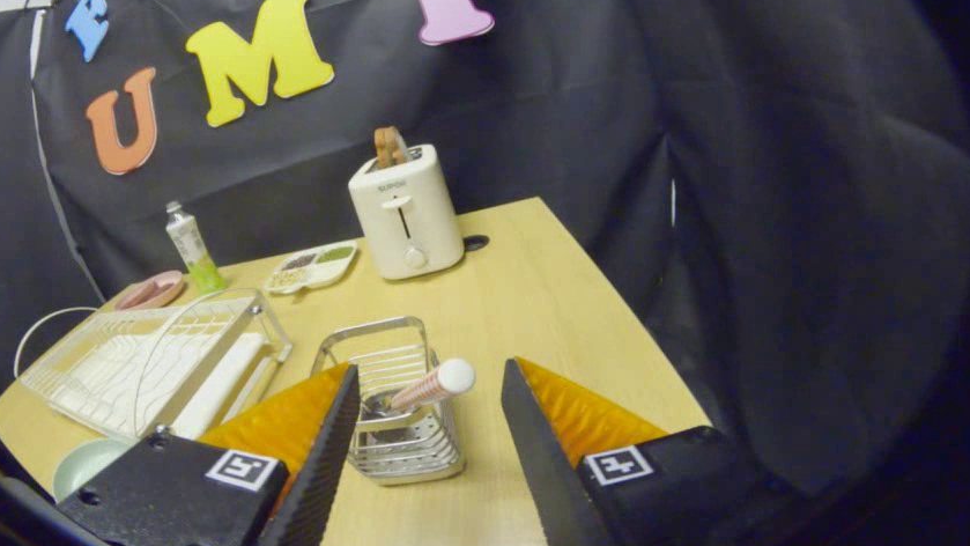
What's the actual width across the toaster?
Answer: 0.124 metres
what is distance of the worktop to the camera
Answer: 0.436 metres
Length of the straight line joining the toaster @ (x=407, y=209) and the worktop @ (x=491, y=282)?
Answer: 0.144 metres
